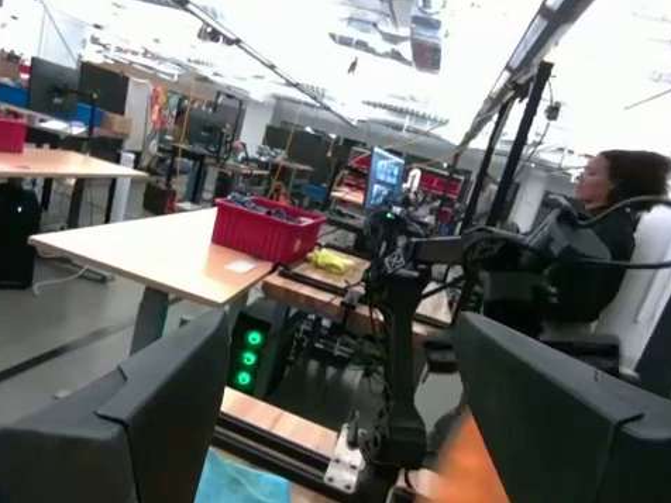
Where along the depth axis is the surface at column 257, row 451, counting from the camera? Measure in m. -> 0.772 meters or so.
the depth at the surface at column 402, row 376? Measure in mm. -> That's 744 millimeters.
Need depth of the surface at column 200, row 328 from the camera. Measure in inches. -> Roughly 3.5 inches from the viewpoint.
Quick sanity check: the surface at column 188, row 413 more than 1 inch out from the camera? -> Yes.
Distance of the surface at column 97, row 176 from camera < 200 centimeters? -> No.
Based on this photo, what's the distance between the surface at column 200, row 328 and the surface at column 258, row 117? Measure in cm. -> Best guess: 568.8 centimeters.
